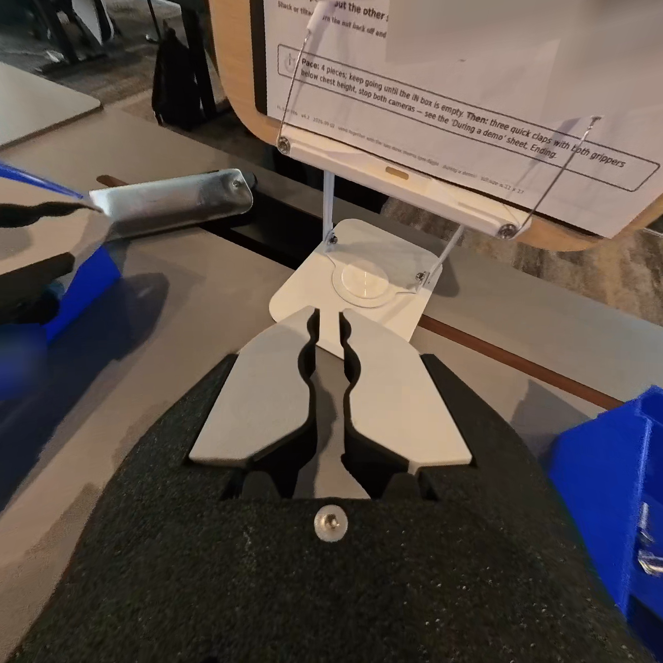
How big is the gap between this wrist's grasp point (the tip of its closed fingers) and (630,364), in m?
0.439

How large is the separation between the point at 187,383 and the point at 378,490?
0.208m

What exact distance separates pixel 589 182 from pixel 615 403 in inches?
11.01

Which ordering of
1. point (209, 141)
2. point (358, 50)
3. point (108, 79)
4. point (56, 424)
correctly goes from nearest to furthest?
point (358, 50) → point (56, 424) → point (209, 141) → point (108, 79)

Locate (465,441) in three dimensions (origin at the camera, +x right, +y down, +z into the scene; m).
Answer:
(0.032, 0.026, 0.066)

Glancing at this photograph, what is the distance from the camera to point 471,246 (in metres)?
1.633

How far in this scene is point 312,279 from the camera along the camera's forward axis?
1.185 ft

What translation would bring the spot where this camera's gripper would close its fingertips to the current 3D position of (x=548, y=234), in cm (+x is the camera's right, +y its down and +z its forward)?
(16.7, -6.4, 7.0)

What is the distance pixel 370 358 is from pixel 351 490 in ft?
0.662

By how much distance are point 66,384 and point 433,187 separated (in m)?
0.370

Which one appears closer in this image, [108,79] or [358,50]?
[358,50]

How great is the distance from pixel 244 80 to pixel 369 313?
0.811 feet

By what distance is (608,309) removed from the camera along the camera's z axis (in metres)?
0.401

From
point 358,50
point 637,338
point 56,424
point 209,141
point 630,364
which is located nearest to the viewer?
point 358,50

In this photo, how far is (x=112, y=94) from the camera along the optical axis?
2.066 metres

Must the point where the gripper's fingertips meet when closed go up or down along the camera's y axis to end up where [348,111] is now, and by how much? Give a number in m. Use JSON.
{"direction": "up", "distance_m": 0.157}

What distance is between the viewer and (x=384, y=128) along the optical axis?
20.8 centimetres

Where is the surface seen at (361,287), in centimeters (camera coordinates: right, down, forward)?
(3.8, -5.6, 35.4)

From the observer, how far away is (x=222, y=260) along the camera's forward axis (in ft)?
1.196

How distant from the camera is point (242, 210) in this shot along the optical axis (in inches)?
15.66

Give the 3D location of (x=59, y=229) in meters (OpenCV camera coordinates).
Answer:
(-0.151, -0.056, 0.154)

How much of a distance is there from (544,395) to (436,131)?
29.7 centimetres

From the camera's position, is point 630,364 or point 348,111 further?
point 630,364

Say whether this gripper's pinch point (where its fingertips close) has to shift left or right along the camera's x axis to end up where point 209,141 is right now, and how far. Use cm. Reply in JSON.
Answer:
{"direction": "left", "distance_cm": 82.4}

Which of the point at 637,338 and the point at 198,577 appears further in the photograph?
the point at 637,338

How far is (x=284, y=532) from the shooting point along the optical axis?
0.155 ft

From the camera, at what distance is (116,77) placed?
221.3 centimetres
